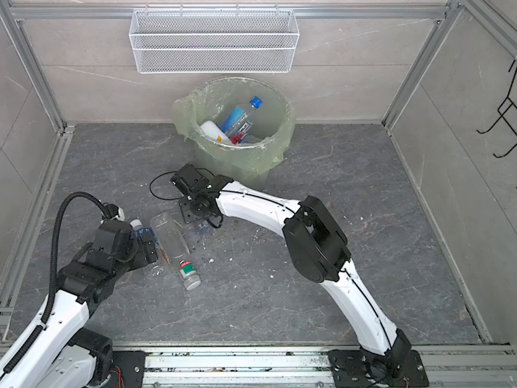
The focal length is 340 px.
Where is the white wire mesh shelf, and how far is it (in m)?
(161, 46), 0.952 m
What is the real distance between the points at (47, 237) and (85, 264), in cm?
41.5
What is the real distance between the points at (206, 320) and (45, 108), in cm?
84.9
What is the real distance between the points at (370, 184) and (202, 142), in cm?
58.7
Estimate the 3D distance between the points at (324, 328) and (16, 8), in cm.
112.7
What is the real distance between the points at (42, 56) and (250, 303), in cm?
92.5
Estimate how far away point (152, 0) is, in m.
0.919
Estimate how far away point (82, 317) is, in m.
0.535
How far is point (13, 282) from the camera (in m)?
0.900
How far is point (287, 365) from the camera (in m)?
0.766
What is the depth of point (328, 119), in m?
1.251
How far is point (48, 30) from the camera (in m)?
0.989
